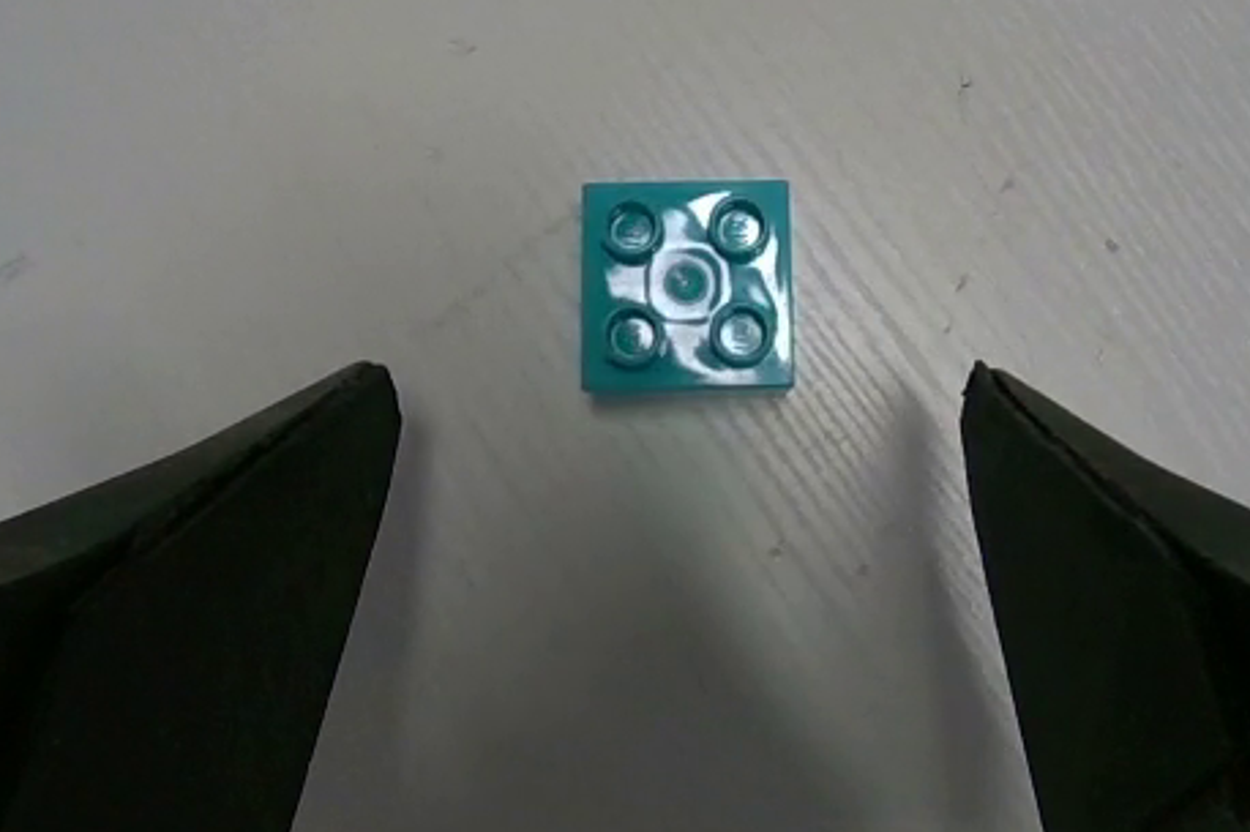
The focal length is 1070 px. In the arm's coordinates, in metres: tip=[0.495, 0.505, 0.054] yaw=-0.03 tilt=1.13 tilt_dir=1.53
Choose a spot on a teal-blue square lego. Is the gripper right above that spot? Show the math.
Teal-blue square lego: pixel (689, 287)
Spot straight below the gripper: (676, 400)
Offset right in the picture: about 0.002 m
Offset up in the picture: about 0.016 m
Picture right, in the arm's axes = (cos(yaw), sin(yaw)) = (cos(-0.03), sin(-0.03)) = (1.000, -0.030)
Picture up, in the arm's axes = (-sin(yaw), cos(yaw)) = (0.030, 1.000)
Move = offset right * picture right + offset up * picture up = 0.002 * (1.000, -0.030) + 0.016 * (0.030, 1.000) = (0.002, 0.016) m
Goal = tip + move = (0.495, 0.505) + (0.002, 0.016) = (0.497, 0.521) m
Distance to move = sqrt(0.002^2 + 0.016^2) = 0.016 m
Lined up (within 0.02 m)? 0.016 < 0.02, so yes
